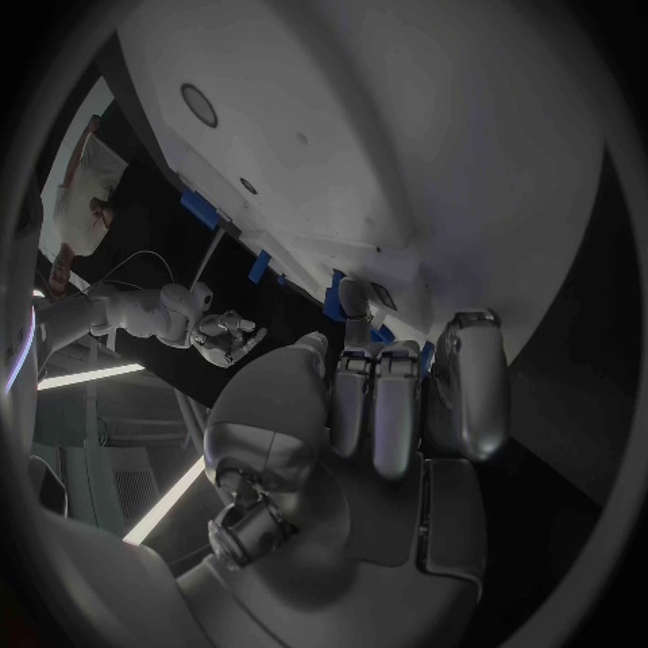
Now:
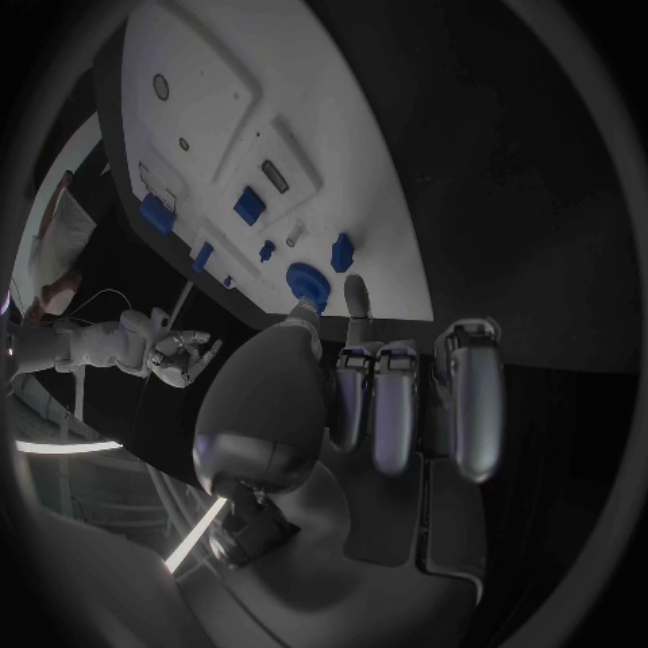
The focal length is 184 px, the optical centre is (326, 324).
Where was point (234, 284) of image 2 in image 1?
[288, 279]
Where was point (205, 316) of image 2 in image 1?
[242, 257]
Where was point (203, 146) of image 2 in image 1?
[281, 207]
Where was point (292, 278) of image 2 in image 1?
hidden
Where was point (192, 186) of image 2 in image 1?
[252, 205]
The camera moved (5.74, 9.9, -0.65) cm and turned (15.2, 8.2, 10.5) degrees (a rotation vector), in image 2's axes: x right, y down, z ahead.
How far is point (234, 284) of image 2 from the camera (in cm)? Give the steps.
In image 1: (288, 279)
Lens distortion: too large to triangulate
Depth ~ 32.1 cm
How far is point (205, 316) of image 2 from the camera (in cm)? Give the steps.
In image 1: (242, 257)
Lens distortion: too large to triangulate
Depth ~ 105.0 cm
